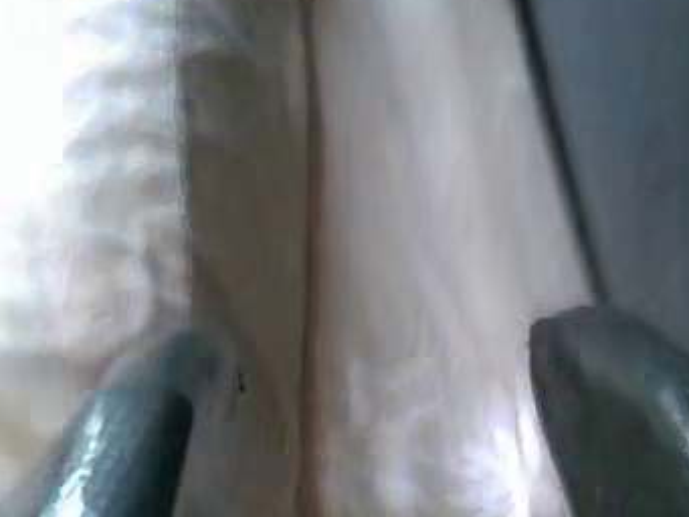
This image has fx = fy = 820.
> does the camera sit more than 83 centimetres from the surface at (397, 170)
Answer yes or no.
no
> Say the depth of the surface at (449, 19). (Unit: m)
Somewhere near 0.482 metres.
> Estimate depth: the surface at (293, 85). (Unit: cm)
Roughly 39.2 centimetres.
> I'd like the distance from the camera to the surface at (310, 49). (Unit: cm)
I'd estimate 43.5 centimetres.
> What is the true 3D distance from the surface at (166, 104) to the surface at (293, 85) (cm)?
It's about 11.7 centimetres.
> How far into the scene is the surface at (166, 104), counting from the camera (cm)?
28.5 centimetres.
